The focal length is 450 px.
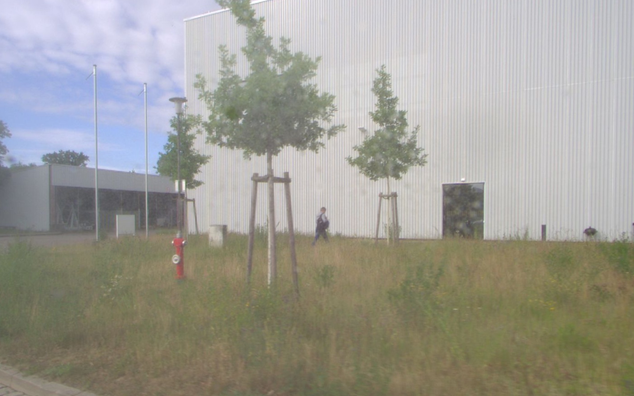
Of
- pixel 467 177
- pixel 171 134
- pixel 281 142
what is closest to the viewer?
pixel 281 142

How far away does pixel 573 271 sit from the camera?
937cm

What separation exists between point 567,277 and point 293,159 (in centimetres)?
2045

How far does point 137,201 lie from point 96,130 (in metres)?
34.3

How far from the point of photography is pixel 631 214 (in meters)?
20.9

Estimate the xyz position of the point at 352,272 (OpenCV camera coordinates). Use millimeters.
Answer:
(745, 1568, 9670)

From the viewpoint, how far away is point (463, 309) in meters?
6.70

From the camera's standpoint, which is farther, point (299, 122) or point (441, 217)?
point (441, 217)

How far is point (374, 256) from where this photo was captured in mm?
12226

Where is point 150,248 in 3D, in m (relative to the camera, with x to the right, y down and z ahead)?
(-6.18, 1.78, 16.04)

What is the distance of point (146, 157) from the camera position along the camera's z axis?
908 inches

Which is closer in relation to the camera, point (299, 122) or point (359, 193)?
point (299, 122)

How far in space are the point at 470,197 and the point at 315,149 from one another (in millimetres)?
17567

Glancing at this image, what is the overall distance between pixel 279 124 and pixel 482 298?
4.25m

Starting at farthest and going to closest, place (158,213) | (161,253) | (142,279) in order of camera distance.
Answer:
(158,213)
(161,253)
(142,279)

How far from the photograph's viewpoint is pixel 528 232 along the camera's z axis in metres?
22.5

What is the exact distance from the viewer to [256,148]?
24.5 feet

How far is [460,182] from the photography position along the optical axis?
23.7 metres

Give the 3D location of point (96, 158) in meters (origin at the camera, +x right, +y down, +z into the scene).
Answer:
(-10.21, -1.74, 20.07)

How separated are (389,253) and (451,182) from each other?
12.0 meters

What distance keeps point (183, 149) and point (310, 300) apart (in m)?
13.7

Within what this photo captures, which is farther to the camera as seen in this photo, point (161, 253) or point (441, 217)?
point (441, 217)

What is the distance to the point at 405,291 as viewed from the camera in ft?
23.5
